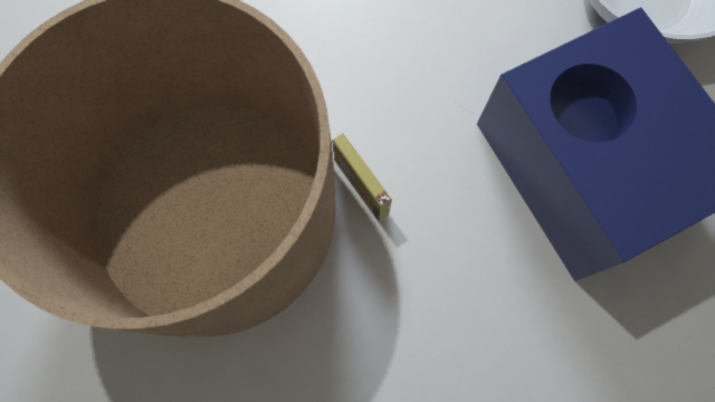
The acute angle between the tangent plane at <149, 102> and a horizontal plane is 88°.
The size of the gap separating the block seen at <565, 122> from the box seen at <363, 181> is 0.08m.
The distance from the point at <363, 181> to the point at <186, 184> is 0.12m.
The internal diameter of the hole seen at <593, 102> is 0.05m.
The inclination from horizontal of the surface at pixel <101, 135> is 88°.
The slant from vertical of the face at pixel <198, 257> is 90°.
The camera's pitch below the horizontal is 74°.
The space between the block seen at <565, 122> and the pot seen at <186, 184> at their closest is 0.11m.
